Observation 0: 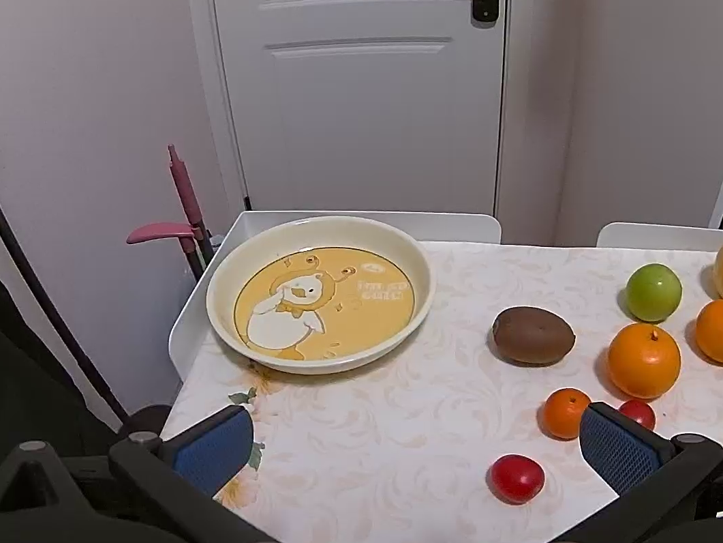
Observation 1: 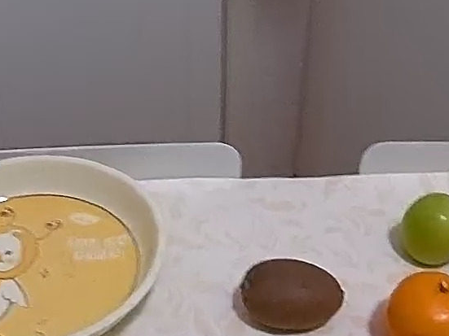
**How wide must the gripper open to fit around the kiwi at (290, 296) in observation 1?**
Roughly 1.9 inches.

